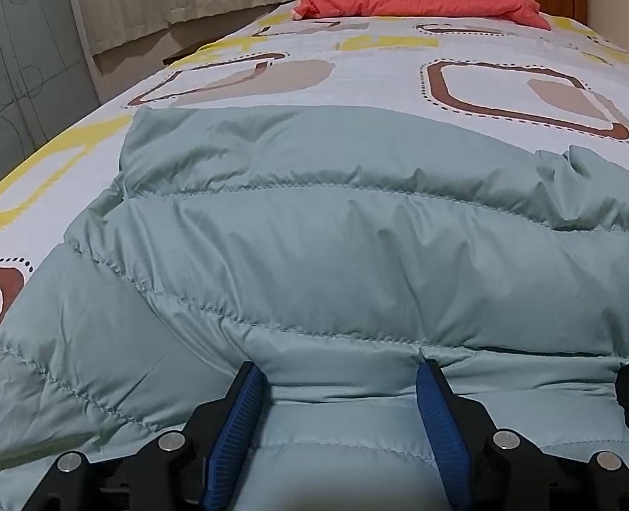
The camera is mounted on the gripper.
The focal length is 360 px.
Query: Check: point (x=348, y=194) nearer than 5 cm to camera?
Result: No
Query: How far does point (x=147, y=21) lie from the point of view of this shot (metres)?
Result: About 1.553 m
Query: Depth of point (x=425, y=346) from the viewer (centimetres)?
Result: About 11.0 cm
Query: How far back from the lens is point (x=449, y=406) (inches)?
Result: About 3.3 in
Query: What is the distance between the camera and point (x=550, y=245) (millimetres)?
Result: About 101 mm
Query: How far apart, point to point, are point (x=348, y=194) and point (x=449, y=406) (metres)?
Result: About 0.074 m
